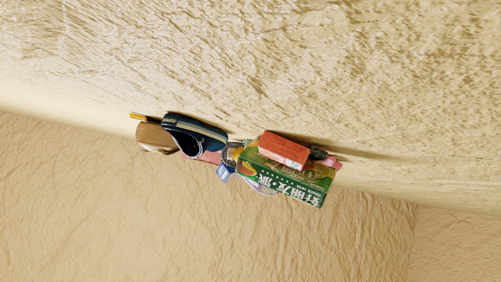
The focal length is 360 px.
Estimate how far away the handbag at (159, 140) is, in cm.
113.1
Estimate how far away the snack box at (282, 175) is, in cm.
93.1
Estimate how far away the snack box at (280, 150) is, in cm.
85.9
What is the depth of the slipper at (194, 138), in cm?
95.3
